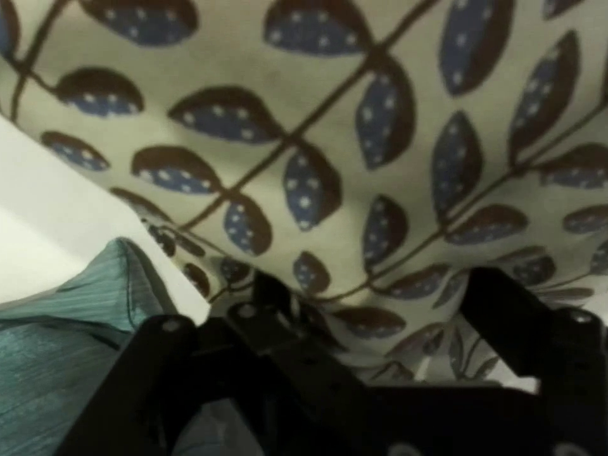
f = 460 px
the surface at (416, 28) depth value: 6 centimeters.
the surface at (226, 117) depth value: 7 centimeters.
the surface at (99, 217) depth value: 20 centimeters.
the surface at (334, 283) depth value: 10 centimeters.
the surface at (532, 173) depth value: 9 centimeters.
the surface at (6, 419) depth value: 15 centimeters.
